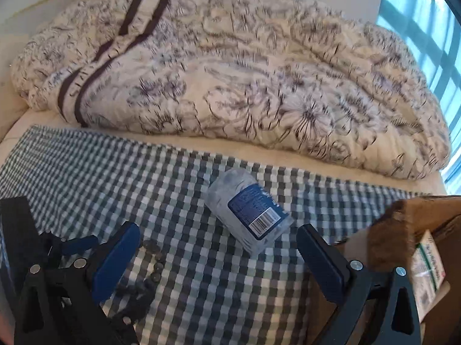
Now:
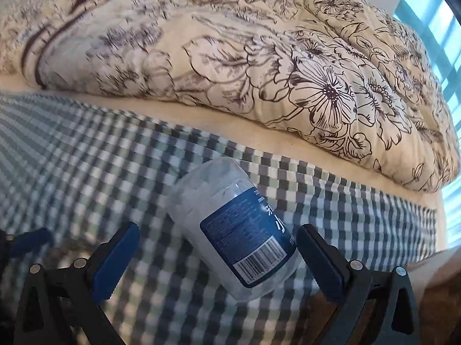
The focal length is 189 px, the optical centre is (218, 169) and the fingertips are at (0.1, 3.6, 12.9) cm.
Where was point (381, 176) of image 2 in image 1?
[366, 171]
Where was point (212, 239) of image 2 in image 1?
[234, 211]
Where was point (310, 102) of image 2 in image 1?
[294, 126]
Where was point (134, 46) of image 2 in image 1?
[166, 96]
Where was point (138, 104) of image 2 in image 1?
[173, 139]
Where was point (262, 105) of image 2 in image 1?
[262, 133]
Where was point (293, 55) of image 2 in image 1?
[280, 93]
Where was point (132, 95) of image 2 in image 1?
[168, 133]
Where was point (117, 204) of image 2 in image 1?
[168, 207]
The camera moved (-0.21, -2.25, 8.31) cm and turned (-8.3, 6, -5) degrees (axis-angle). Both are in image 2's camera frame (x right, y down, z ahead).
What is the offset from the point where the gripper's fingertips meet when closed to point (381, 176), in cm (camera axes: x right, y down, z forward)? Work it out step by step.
Same point in image 1: (366, 171)
Lens distortion: too large to triangulate
Estimated depth ≈ 18.5 cm
Right of the camera ≈ 22.0 cm
Down from the camera ≈ 0.9 cm
From the fingertips = (right, down, depth) − fingertips = (22.0, 0.9, 18.5) − (0.1, 3.6, 12.9) = (21.9, -2.7, 5.6) cm
Between the fingers? no
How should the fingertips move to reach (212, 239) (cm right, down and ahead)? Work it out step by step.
Same point in image 1: (234, 211)
Lens distortion: small
With the camera's turn undone = (234, 211) rotated by (8.3, -6, 5) degrees = (212, 183)
Shift in y = 183 − 239 = -56 px
Pixels from centre = 183 − 169 = 14 px
Depth = (focal length × move down − pixels from centre × move ahead) / shift = (189 × (-2.25) − 14 × 8.31) / (-56) = (-425.25 − 116.34) / (-56) = -541.59 / (-56) = 9.7 cm
Right of the camera = (x − centre x) × depth / focal length = (212 − 218) × 9.7 / 189 = -0.3 cm
Down from the camera = (y − centre y) × depth / focal length = (239 − 169) × 9.7 / 189 = 3.6 cm
From the fingertips = (right, down, depth) − fingertips = (-0.3, 3.6, 9.7) − (0.1, 3.6, 12.9) = (-0.4, 0.0, -3.2) cm
Between the fingers? maybe
